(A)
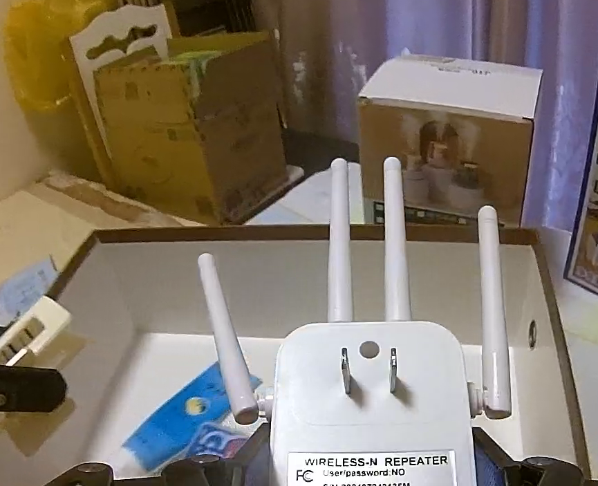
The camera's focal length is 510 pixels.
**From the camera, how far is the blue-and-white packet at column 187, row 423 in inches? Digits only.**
14.3

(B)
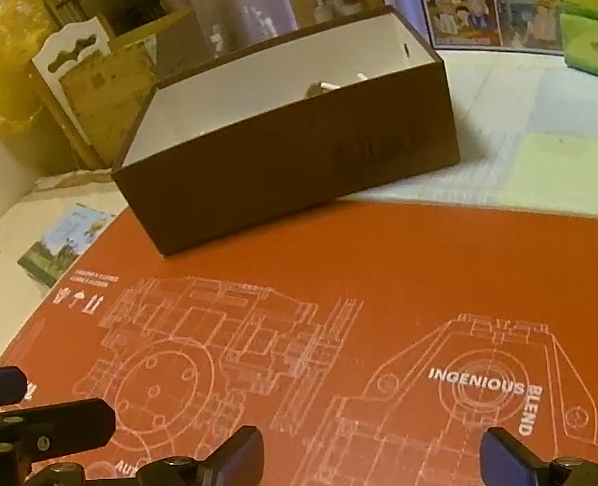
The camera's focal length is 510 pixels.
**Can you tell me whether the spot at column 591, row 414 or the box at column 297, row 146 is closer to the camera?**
spot at column 591, row 414

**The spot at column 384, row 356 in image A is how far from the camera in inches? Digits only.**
5.2

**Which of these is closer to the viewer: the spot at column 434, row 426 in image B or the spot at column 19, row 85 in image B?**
spot at column 434, row 426 in image B

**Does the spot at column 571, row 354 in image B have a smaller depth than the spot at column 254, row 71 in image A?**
yes

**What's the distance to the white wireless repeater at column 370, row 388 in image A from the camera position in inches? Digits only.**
5.0

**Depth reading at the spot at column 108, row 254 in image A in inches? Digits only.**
16.2

